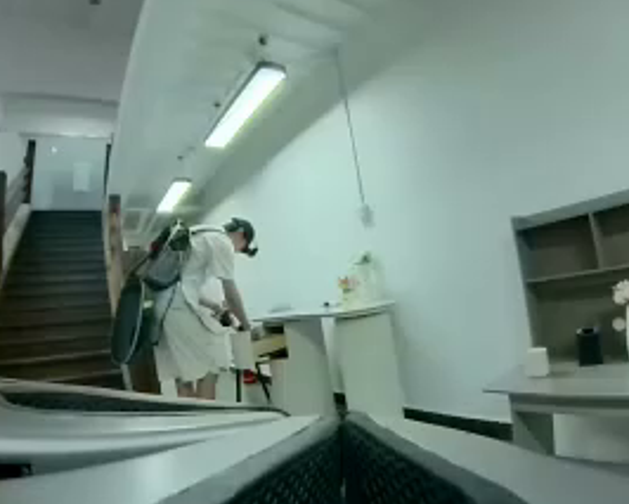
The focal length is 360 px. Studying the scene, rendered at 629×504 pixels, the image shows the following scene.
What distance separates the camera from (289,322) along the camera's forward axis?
2125 mm

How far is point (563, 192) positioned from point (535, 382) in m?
0.742

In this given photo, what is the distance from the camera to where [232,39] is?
2.172 metres

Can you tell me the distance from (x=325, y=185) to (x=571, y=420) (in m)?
2.017

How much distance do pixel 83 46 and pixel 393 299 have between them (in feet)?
16.625

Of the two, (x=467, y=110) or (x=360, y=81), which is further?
(x=360, y=81)

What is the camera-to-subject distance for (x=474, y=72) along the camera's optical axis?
4.870ft

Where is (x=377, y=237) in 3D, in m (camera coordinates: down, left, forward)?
(-0.085, -0.372, 2.095)

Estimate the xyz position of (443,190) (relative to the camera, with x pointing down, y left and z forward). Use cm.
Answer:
(-30.8, -64.0, 168.8)

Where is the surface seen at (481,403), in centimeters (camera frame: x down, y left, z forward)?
(74.5, -79.9, 154.8)

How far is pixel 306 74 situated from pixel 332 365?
221.0 centimetres

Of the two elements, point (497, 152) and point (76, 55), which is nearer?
point (497, 152)

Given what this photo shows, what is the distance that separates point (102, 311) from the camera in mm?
3600

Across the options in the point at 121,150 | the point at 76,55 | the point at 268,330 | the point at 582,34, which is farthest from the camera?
the point at 76,55

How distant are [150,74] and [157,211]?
2512mm

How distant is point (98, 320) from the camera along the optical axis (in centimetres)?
347.0

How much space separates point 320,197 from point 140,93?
1498 mm

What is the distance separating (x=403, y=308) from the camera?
6.405ft

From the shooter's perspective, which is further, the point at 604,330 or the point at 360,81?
the point at 360,81

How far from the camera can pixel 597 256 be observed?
107.8cm

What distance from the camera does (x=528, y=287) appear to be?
124.9 cm

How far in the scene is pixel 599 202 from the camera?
1.018 metres

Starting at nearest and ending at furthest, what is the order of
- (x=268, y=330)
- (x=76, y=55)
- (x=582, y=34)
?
1. (x=582, y=34)
2. (x=268, y=330)
3. (x=76, y=55)
